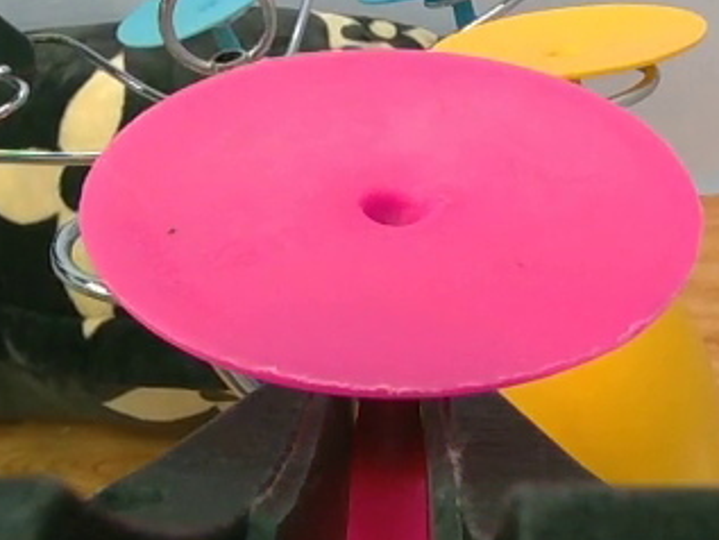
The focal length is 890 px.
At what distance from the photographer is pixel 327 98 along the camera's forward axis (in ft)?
0.419

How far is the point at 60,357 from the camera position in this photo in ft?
1.818

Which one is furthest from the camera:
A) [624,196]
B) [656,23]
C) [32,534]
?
[656,23]

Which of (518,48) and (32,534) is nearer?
(32,534)

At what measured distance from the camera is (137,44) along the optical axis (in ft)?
1.109

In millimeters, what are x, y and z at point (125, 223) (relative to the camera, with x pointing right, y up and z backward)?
(-26, 5, -102)

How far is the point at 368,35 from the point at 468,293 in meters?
0.590

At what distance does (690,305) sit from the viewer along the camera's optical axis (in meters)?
0.647

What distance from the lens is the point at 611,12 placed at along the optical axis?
0.259 meters

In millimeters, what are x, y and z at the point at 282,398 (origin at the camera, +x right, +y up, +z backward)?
(-9, -15, -107)

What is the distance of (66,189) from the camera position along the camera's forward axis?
0.550m

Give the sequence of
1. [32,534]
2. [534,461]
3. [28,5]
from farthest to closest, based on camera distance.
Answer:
1. [28,5]
2. [534,461]
3. [32,534]

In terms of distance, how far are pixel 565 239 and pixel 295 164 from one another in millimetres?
36

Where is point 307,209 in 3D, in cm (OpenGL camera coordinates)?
(-0.6, 0.7, -10.7)

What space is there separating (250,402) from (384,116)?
45 mm

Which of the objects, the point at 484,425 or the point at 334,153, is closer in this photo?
the point at 484,425

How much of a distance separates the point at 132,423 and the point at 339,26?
12.39 inches

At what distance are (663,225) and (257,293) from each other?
1.88 inches

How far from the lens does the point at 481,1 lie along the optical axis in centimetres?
31.7

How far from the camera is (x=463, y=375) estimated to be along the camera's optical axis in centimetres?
8.3

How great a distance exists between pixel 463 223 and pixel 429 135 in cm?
2.1

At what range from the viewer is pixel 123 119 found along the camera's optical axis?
1.833 ft

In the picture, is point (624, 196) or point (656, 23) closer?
point (624, 196)
